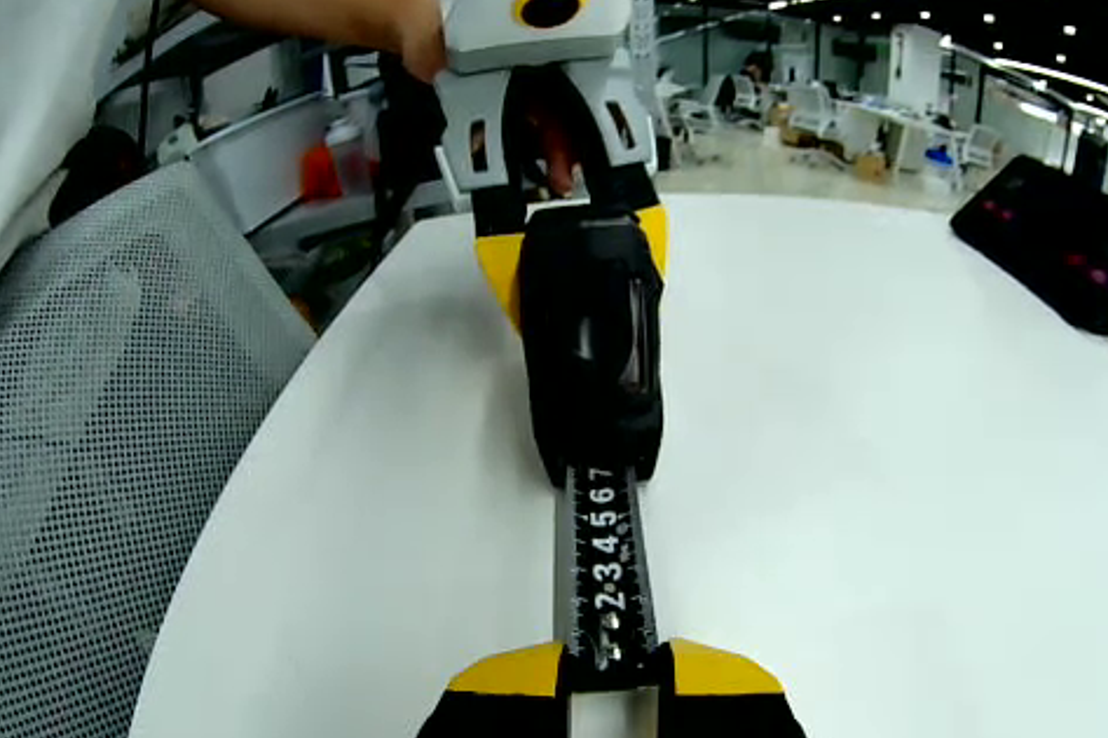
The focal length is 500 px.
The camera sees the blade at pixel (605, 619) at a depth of 11.9 cm.
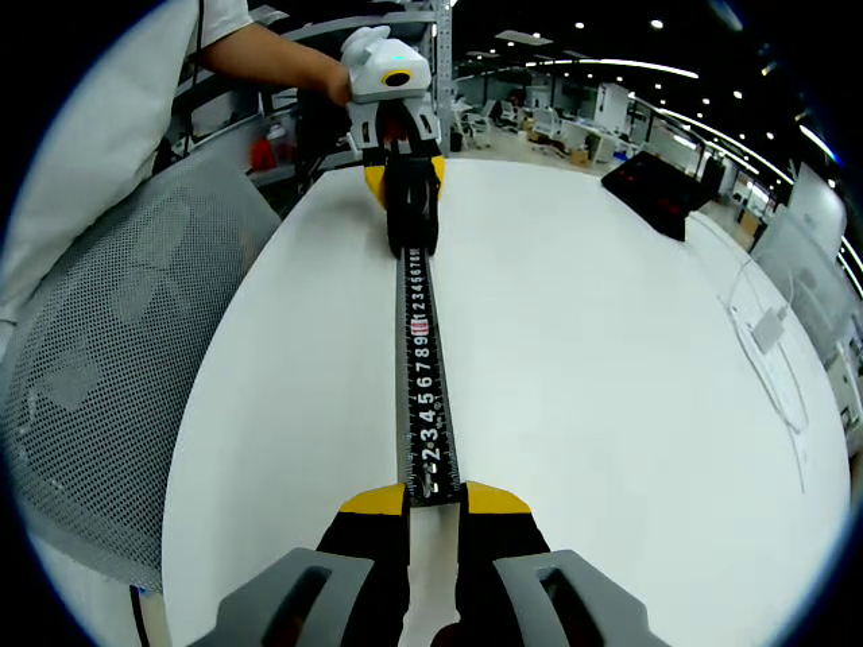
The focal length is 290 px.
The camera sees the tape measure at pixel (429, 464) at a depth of 12.2 cm.
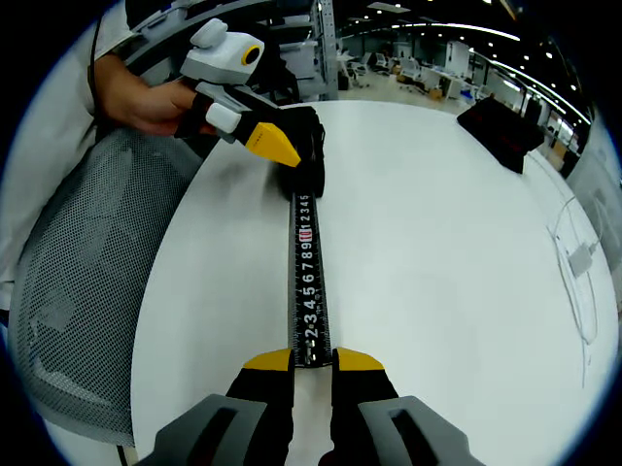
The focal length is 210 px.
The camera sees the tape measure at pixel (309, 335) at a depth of 11.4 cm.
